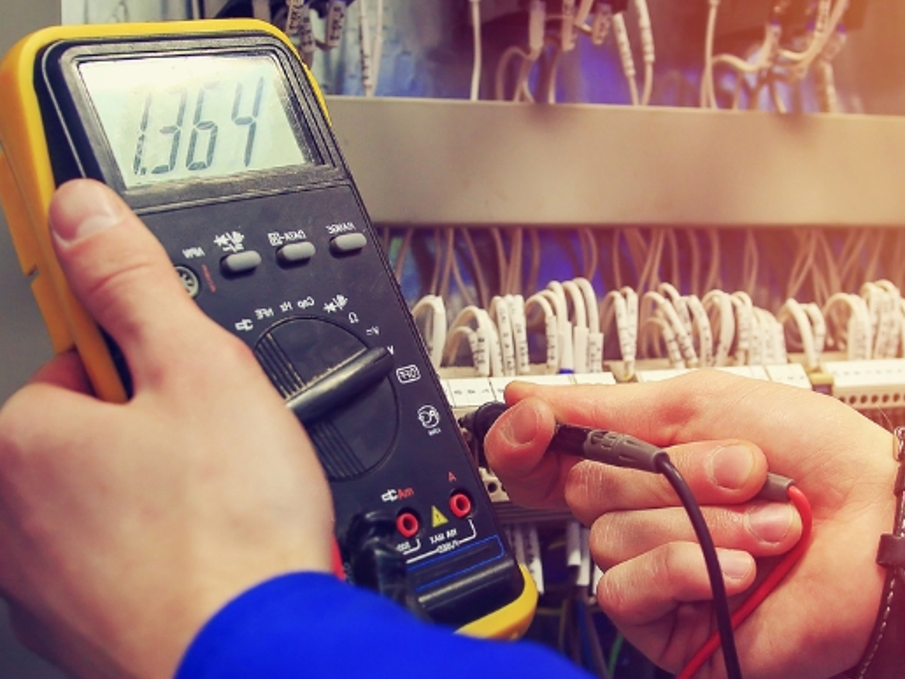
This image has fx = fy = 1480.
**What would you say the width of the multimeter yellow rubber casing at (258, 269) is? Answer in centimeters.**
~8.7 centimeters

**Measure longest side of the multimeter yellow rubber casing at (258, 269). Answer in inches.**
~7.9 inches

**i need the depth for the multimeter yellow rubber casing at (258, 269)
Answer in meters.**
~0.394 meters

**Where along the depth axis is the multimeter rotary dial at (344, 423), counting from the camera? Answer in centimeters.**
~39.0 centimeters

